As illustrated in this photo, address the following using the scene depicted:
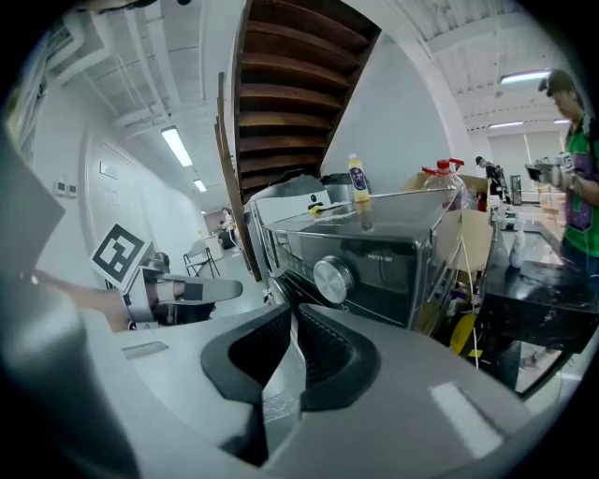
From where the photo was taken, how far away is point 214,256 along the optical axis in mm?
3471

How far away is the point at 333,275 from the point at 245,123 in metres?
1.43

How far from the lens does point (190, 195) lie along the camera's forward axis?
3.52 m

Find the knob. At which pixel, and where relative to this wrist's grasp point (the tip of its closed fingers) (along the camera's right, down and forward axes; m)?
(334,278), offset (0.052, -0.002, 0.061)

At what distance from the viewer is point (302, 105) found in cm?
108.6

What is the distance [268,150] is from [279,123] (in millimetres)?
313

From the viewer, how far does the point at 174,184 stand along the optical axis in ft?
8.59

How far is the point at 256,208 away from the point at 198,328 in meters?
0.93

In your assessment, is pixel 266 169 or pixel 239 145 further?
pixel 266 169

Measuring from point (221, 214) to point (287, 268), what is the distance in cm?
430.8

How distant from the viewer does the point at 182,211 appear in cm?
281.6

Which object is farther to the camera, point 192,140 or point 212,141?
point 212,141

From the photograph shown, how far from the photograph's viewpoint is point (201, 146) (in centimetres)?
206.3

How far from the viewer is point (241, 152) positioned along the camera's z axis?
49.37 inches

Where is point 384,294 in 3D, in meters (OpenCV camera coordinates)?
(0.091, 0.060, 0.130)

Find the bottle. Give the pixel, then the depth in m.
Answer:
(357, 178), 0.547 m

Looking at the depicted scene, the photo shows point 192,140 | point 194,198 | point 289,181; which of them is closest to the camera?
point 289,181

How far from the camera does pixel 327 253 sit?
194 mm

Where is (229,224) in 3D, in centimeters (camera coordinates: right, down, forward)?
(-185.3, -35.6, 363.2)
